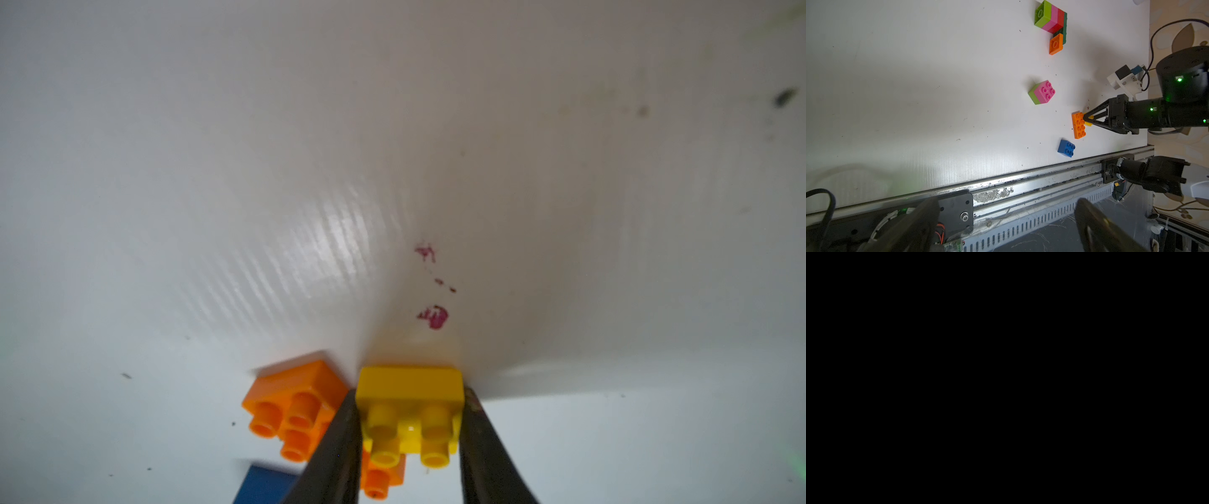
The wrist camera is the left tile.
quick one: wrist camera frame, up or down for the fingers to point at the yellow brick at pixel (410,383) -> up
